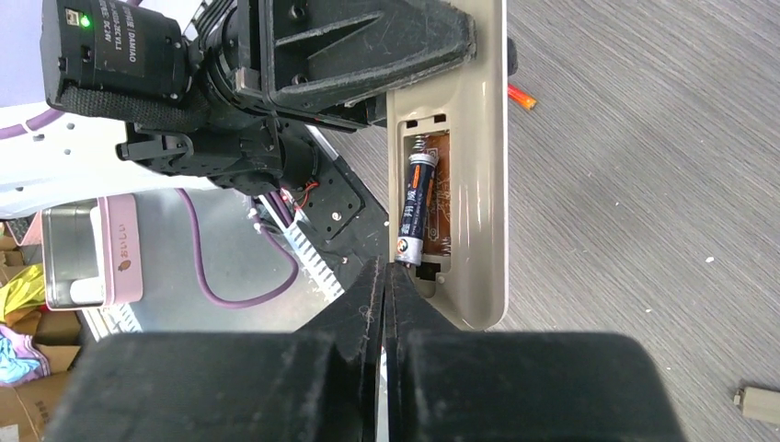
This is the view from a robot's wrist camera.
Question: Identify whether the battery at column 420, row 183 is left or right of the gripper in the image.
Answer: Right, that's it.

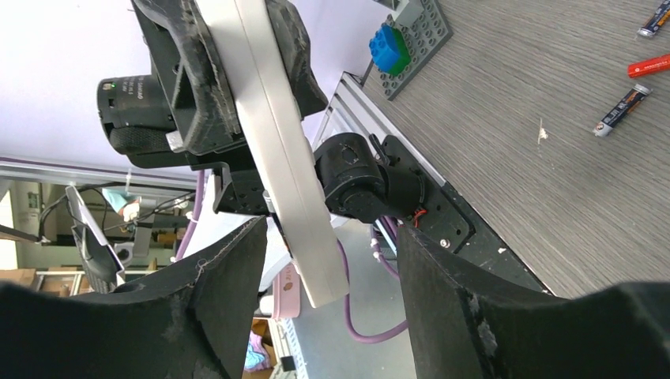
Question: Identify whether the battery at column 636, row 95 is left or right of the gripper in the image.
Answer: Right, that's it.

